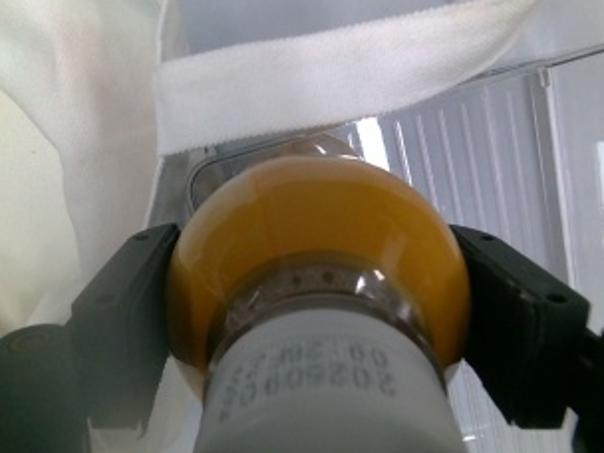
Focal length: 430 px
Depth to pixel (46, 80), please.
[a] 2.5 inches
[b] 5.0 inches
b
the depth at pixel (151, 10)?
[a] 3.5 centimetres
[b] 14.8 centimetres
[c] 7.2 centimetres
b
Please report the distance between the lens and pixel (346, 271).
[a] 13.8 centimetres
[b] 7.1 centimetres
b
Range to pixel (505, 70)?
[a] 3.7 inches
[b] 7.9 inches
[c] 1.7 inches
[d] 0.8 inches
b
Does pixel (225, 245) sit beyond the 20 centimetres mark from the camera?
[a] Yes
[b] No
b
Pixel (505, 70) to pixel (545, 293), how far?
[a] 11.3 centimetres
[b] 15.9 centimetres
b
